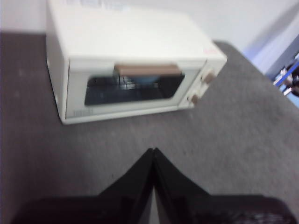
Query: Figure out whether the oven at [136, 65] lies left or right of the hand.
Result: Looks like left.
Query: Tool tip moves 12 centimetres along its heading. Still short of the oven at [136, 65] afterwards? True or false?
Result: True.
